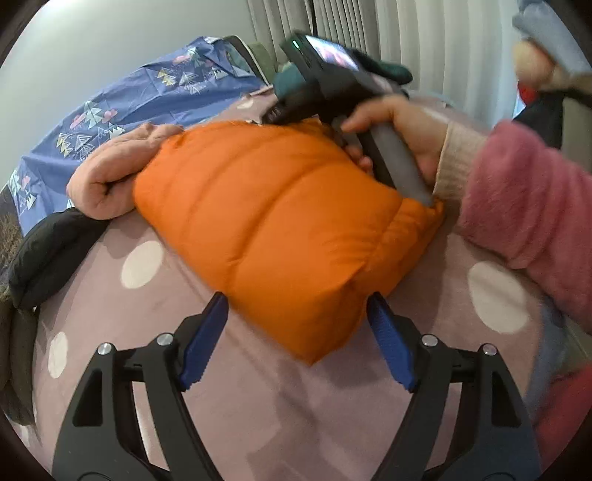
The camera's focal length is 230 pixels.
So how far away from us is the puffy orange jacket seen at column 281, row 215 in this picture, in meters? 0.13 m.
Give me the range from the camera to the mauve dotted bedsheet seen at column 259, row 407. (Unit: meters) 0.12 m.
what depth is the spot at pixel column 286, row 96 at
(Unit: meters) 0.18 m.
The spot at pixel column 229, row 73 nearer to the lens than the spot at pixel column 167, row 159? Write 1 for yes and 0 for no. 0
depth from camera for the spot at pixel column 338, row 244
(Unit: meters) 0.11 m.
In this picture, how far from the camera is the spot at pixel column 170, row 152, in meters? 0.22 m.
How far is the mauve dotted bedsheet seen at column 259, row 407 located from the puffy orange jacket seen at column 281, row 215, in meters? 0.13 m.
